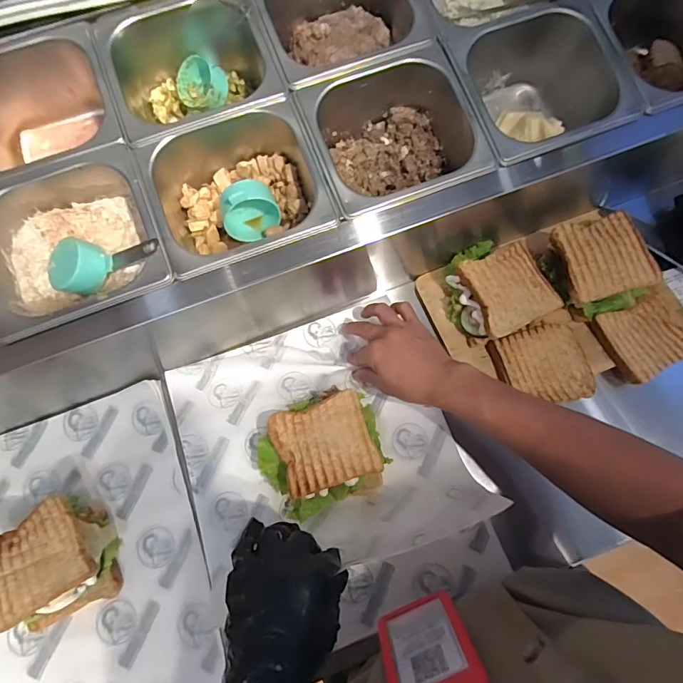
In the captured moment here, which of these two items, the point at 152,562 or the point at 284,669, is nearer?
the point at 284,669

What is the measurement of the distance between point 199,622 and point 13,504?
257 mm

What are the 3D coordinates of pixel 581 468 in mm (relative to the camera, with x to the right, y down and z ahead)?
(195, 104, 351)

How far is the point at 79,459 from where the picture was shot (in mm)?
515

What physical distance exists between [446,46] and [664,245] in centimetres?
37.9

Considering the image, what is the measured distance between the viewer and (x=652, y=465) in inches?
12.69

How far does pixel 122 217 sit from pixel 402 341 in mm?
342

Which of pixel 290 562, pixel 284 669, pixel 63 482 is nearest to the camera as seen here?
pixel 284 669

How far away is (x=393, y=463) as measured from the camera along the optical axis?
501mm

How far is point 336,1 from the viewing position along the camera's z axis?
543mm

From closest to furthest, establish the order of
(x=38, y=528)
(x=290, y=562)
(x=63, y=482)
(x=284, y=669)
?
(x=284, y=669)
(x=290, y=562)
(x=38, y=528)
(x=63, y=482)

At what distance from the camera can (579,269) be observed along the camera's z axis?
50.6cm

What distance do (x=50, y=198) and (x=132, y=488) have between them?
335mm

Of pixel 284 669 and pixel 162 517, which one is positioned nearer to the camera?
pixel 284 669

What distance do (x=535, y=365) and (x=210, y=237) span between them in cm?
41.1

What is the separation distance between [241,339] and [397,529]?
298mm

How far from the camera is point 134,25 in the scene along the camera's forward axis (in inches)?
18.77

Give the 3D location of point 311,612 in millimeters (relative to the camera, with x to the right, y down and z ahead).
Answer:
(-23, 207, 329)

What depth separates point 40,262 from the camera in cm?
46.3

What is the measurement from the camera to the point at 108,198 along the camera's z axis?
0.485 m

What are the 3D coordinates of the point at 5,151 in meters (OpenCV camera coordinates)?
(-0.412, -0.233, 0.529)

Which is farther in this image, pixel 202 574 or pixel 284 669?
pixel 202 574

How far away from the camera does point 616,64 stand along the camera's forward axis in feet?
1.563
